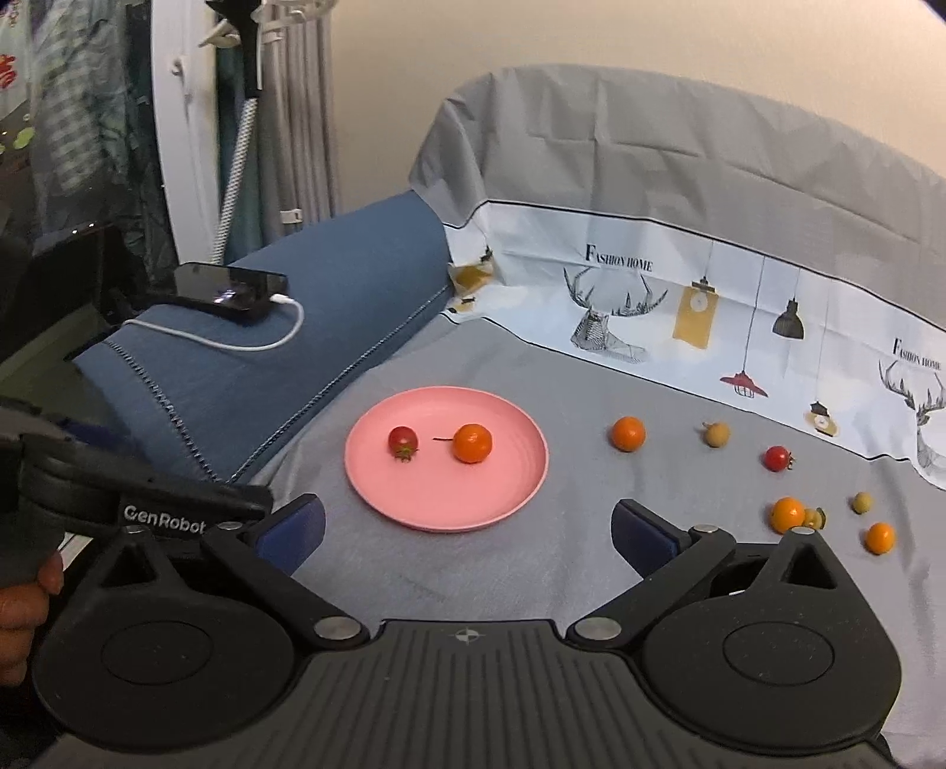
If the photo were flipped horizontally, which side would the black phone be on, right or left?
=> right
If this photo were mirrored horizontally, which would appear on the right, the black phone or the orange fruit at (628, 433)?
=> the black phone
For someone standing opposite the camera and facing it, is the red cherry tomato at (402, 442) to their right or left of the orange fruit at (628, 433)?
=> right
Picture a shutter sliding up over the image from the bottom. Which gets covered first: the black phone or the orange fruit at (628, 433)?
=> the orange fruit
